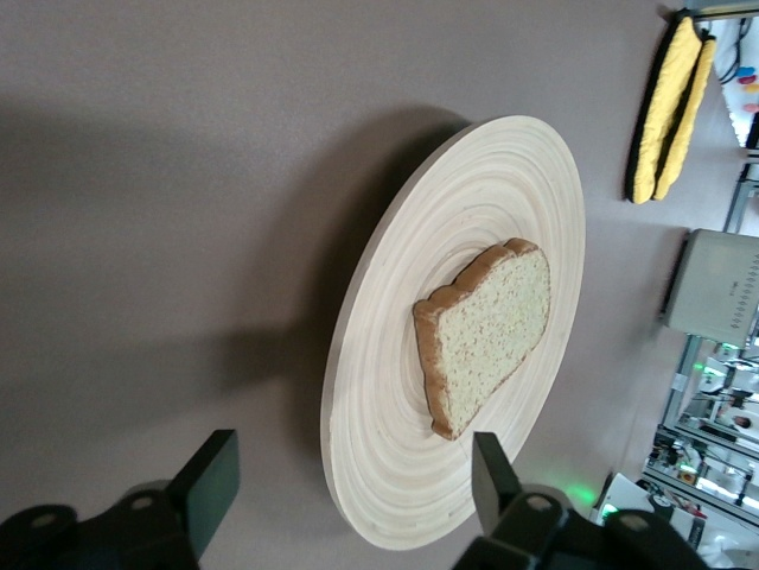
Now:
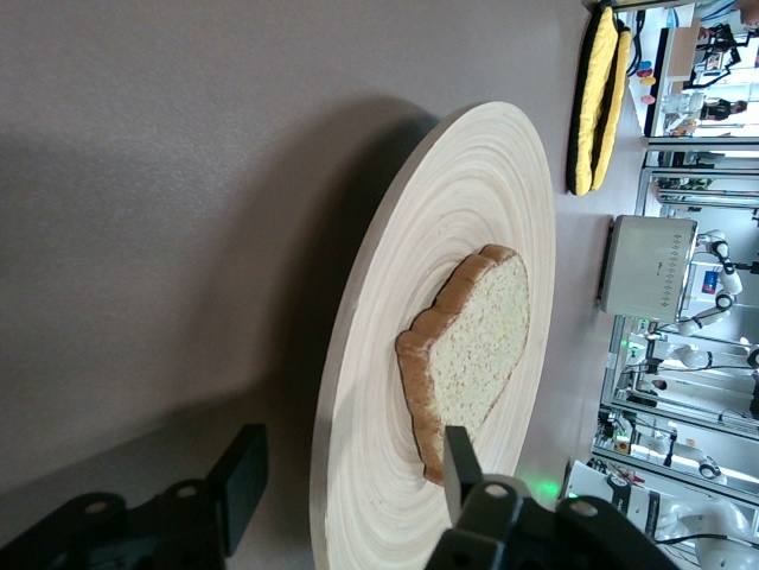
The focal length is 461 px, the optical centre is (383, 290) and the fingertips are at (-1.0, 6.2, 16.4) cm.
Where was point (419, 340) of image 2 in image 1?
[432, 307]
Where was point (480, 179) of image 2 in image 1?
[506, 180]
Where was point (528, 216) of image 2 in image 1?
[557, 217]
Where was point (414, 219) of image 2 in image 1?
[435, 206]
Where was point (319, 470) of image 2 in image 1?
[330, 381]
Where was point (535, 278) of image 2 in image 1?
[562, 275]
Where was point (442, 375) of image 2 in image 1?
[451, 341]
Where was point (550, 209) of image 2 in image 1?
[580, 213]
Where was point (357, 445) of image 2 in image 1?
[368, 381]
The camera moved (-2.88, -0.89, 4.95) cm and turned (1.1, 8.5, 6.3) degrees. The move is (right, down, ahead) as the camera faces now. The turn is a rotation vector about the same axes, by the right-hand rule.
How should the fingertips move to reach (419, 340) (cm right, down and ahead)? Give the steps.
Same point in image 1: (432, 307)
Lens distortion: small
With the camera's turn undone = (432, 307) rotated by (-1.1, -8.5, -6.3) degrees = (366, 314)
Disparity in x = 366 - 419 = -53 px
Pixels from centre = 366 - 383 = -17 px
Depth = (focal length × move right - pixels from centre × move ahead) / disparity = (461 × (-2.88) - (-17) × 4.95) / (-53) = (-1327.68 - (-84.15)) / (-53) = -1243.53 / (-53) = 23.5 cm
Right of the camera = (x - centre x) × depth / focal length = (419 - 383) × 23.5 / 461 = 1.8 cm
Down from the camera = (y - centre y) × depth / focal length = (340 - 290) × 23.5 / 461 = 2.5 cm
Offset = (right, down, depth) - fingertips = (1.8, 2.5, 23.5) - (-1.0, 6.2, 16.4) = (2.8, -3.7, 7.1) cm
Is that point where the fingertips would close? no
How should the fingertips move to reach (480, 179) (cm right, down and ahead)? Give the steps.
Same point in image 1: (506, 180)
Lens distortion: small
With the camera's turn undone = (506, 180) rotated by (-1.1, -8.5, -6.3) degrees = (423, 183)
Disparity in x = 423 - 480 = -57 px
Pixels from centre = 423 - 383 = 40 px
Depth = (focal length × move right - pixels from centre × move ahead) / disparity = (461 × (-2.88) - 40 × 4.95) / (-57) = (-1327.68 - 198) / (-57) = -1525.68 / (-57) = 26.8 cm
Right of the camera = (x - centre x) × depth / focal length = (480 - 383) × 26.8 / 461 = 5.6 cm
Down from the camera = (y - centre y) × depth / focal length = (179 - 290) × 26.8 / 461 = -6.5 cm
Offset = (right, down, depth) - fingertips = (5.6, -6.5, 26.8) - (-1.0, 6.2, 16.4) = (6.6, -12.7, 10.4) cm
Is that point where the fingertips would close? no
